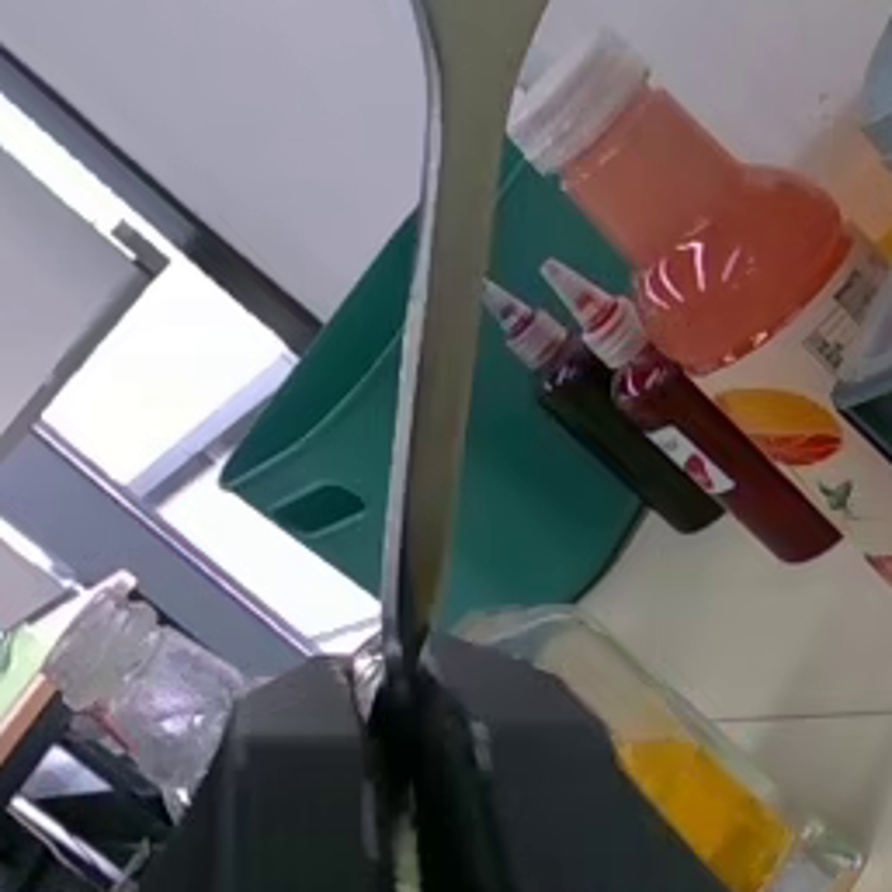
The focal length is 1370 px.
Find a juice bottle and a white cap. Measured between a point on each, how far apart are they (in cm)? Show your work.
Juice bottle: pixel (754, 275), depth ≈ 38.0 cm
White cap: pixel (584, 91), depth ≈ 38.0 cm
Gap across the image ≈ 7.0 cm
Depth gap = 38.0 - 38.0 = 0.0 cm
Total distance = √(gap across the image² + depth gap²) = √(7.0² + 0.0²) = 7.0 cm
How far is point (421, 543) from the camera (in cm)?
9.4
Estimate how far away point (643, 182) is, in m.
0.38
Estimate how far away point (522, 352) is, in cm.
57.4
